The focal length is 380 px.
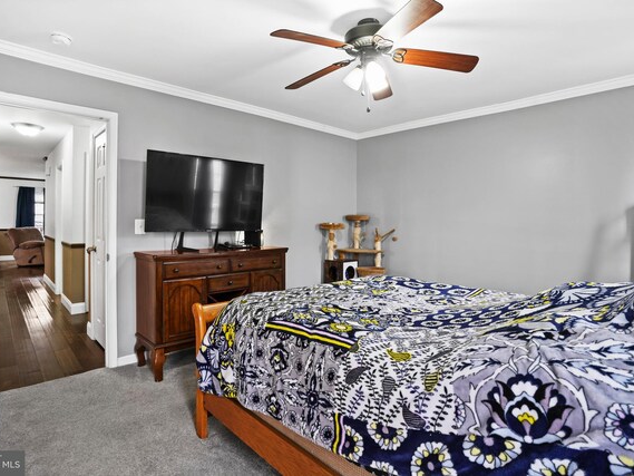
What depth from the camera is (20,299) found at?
220 inches

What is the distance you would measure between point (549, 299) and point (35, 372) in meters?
3.65

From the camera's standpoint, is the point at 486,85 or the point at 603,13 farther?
the point at 486,85

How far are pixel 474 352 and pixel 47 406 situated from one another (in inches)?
108

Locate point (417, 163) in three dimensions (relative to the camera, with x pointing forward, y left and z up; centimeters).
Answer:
(462, -120, 90)

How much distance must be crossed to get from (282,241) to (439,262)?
6.00ft

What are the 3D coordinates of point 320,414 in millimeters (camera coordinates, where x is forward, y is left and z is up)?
(1365, -11, -632)

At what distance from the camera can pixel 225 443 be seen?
210 centimetres

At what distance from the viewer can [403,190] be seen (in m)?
4.74

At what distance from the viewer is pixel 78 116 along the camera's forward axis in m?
2.96

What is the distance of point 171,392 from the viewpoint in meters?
2.71

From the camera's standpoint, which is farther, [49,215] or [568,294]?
[49,215]

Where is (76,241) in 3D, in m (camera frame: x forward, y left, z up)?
(4.88, 3.16, -0.04)

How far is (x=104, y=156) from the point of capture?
340cm

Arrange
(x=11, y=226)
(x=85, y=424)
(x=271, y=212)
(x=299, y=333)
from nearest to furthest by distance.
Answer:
(x=299, y=333) → (x=85, y=424) → (x=271, y=212) → (x=11, y=226)

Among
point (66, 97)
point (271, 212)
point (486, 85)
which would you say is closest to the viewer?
point (66, 97)

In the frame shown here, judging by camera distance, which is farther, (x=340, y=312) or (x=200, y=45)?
(x=200, y=45)

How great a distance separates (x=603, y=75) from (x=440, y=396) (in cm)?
343

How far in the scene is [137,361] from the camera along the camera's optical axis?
323 cm

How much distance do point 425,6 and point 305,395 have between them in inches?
68.8

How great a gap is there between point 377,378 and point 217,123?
3243 millimetres

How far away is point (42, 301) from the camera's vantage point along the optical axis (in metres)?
5.50

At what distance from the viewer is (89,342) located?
12.3ft
